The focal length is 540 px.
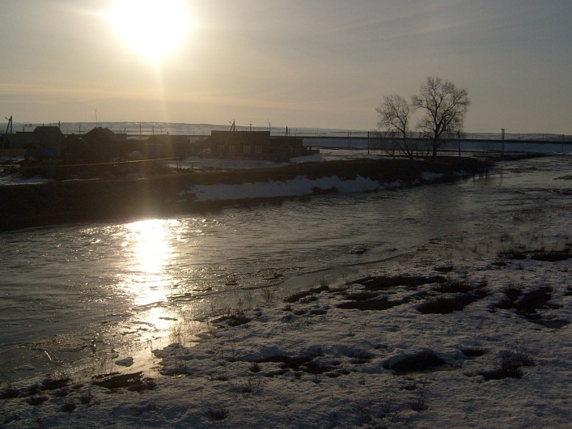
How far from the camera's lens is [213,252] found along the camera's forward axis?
1888 centimetres

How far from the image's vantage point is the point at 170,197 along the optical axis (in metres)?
34.3

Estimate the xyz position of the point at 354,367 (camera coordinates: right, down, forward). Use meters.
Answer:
(1.05, 2.34, 8.18)

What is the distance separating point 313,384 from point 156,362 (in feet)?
8.93

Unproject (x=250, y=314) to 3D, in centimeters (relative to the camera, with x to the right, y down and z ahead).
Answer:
(-74, 207, 1110)

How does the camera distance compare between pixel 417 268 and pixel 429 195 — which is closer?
pixel 417 268

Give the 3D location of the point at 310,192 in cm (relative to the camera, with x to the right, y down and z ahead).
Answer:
(191, -175, 4212)

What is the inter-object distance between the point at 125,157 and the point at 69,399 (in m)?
51.5

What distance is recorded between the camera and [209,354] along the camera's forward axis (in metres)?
8.89

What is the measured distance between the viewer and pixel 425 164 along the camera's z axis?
193 feet

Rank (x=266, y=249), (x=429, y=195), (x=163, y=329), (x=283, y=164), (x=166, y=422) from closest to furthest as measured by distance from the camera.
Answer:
1. (x=166, y=422)
2. (x=163, y=329)
3. (x=266, y=249)
4. (x=429, y=195)
5. (x=283, y=164)

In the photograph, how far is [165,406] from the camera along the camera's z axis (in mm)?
7023

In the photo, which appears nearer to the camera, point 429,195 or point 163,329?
point 163,329

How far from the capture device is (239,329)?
1013 centimetres

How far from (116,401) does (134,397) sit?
247 millimetres

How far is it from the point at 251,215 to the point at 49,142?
146 ft

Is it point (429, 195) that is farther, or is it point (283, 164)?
point (283, 164)

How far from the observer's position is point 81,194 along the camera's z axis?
31327mm

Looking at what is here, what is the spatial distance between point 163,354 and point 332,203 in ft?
88.9

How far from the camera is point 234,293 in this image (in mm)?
13425

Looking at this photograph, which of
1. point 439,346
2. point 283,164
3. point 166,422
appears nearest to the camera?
point 166,422

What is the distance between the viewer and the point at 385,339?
928 cm

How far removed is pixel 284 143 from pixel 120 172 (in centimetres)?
2942
